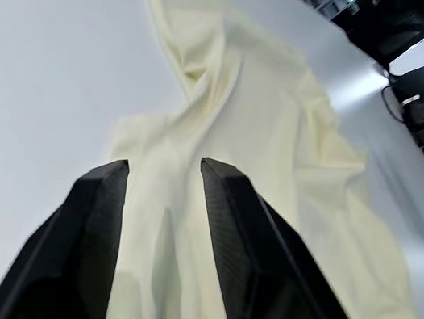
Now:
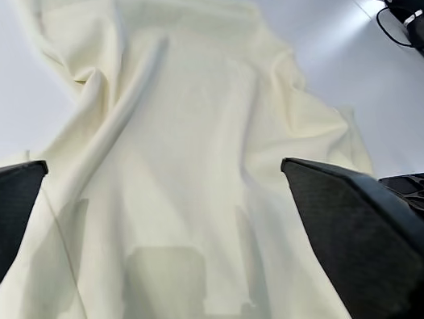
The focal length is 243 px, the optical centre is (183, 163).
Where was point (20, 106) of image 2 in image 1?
[152, 79]
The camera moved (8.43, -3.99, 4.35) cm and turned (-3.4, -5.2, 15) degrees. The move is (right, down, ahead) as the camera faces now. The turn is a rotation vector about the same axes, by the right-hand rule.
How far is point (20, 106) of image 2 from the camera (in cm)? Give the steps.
Same point in image 1: (152, 79)
Lens distortion: small
Without the rotation = (152, 79) rotated by (3.4, 5.2, -15) degrees = (151, 72)
Shift in x = 151 - 20 = 131 px
Pixels from centre = 151 - 183 = -32 px
Depth = (focal length * move right - pixels from centre * move ahead) / shift = (243 * 8.43 - (-32) * 4.35) / 131 = (2048.49 - (-139.2)) / 131 = 2187.69 / 131 = 16.7 cm
